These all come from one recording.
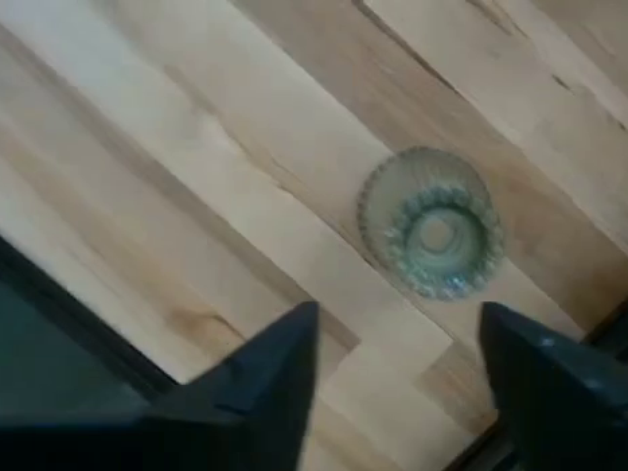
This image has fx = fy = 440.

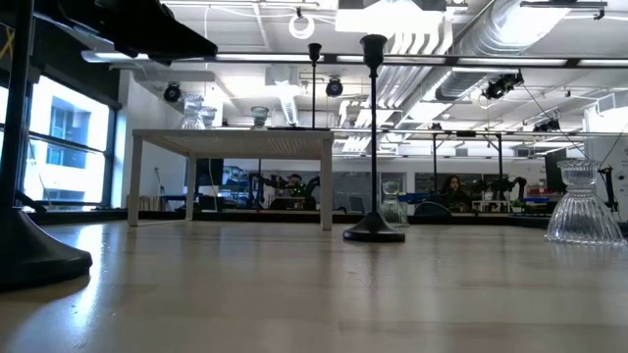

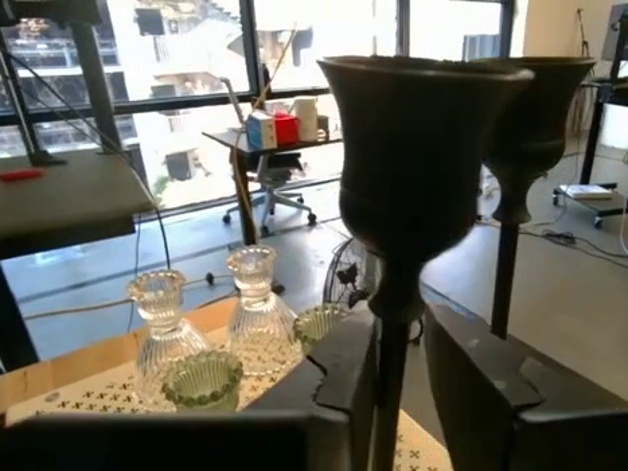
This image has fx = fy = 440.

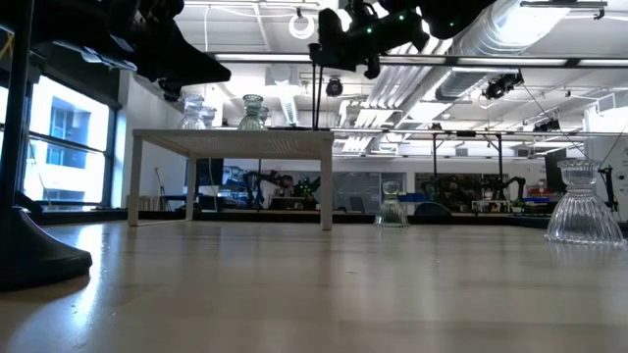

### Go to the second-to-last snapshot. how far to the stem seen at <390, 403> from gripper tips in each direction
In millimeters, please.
The move that takes the tool tip to the stem seen at <390, 403>, in its own frame, is 5 millimeters to the left, 10 millimeters down and 20 millimeters back.

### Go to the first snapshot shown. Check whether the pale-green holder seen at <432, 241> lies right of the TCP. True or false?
true

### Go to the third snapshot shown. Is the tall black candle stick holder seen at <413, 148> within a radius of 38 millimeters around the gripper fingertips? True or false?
false

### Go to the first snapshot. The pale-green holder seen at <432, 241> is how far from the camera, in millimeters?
Looking through the camera, the pale-green holder seen at <432, 241> is about 239 millimeters away.

